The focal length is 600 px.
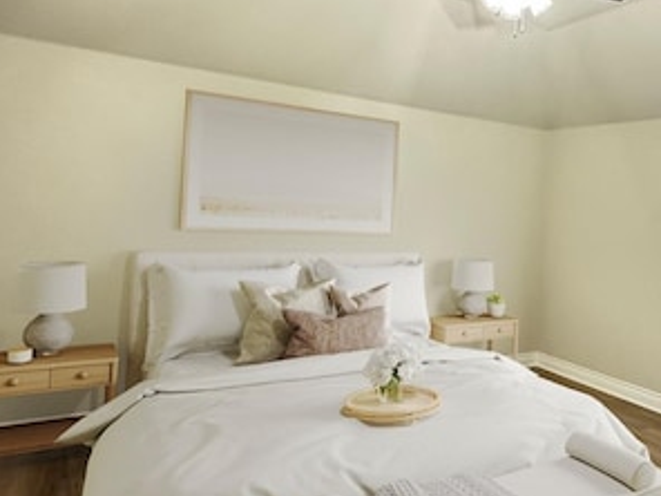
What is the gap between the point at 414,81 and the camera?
14.4ft

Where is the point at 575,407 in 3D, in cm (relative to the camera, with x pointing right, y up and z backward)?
(117, -76, -272)

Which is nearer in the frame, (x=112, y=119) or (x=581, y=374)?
(x=112, y=119)

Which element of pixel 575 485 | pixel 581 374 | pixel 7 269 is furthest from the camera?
pixel 581 374

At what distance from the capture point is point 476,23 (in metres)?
3.84

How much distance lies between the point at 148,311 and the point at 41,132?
1.18 m

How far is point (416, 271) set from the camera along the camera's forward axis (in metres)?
4.42

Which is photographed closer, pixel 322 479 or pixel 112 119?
pixel 322 479

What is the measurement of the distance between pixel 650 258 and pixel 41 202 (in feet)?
13.3

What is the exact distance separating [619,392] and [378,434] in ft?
9.62

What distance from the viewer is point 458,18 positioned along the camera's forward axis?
12.5 ft

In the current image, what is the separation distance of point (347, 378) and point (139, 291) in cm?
156

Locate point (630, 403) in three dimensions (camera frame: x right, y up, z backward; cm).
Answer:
(232, -121, -431)

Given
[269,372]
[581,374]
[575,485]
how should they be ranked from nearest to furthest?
1. [575,485]
2. [269,372]
3. [581,374]

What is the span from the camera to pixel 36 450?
149 inches

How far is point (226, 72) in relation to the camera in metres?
4.18

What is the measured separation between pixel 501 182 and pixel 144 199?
2.81 m

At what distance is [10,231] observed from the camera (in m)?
3.91

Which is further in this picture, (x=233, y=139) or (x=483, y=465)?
(x=233, y=139)

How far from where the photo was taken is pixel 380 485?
2164 millimetres

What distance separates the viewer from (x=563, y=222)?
5.08 metres

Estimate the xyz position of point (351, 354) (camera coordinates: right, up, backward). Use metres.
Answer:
(0.16, -0.56, -3.38)

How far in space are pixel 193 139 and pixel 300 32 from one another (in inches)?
38.8
